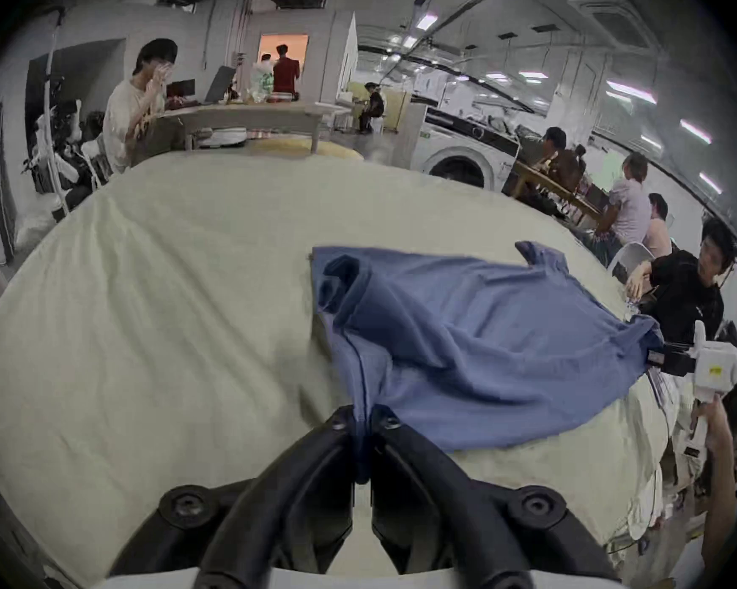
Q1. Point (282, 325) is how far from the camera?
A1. It's roughly 23.7 cm from the lens.

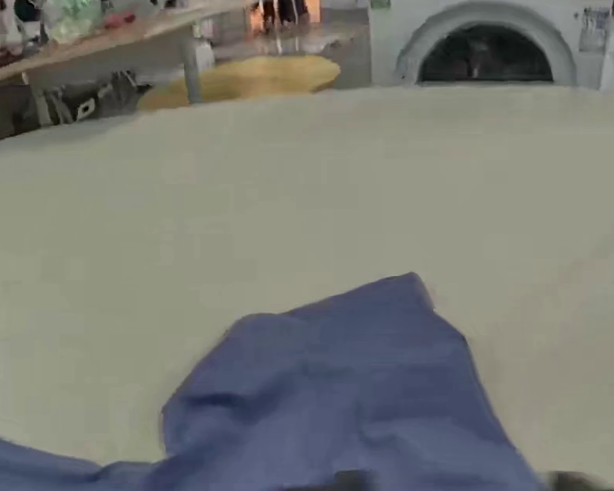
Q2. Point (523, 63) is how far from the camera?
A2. It's roughly 95.3 cm from the lens.

